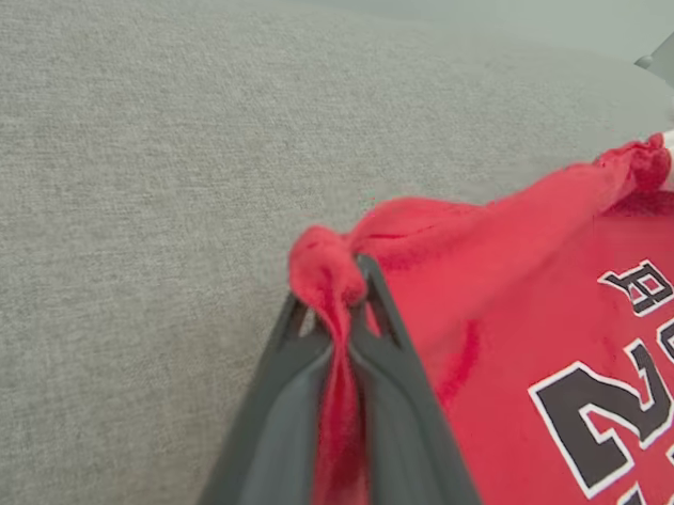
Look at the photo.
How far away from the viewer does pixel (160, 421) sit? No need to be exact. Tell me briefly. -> Maybe 147 millimeters.
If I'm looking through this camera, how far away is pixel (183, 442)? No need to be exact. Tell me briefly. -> It's 147 millimeters away.
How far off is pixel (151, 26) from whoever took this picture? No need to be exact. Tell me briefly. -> Estimated at 252 millimeters.
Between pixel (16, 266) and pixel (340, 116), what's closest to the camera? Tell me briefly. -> The nearer one is pixel (16, 266).
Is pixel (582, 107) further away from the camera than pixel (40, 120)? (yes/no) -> yes
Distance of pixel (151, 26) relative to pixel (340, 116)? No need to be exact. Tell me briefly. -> Roughly 104 millimeters.
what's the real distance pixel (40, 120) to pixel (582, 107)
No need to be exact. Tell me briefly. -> They're about 385 millimeters apart.
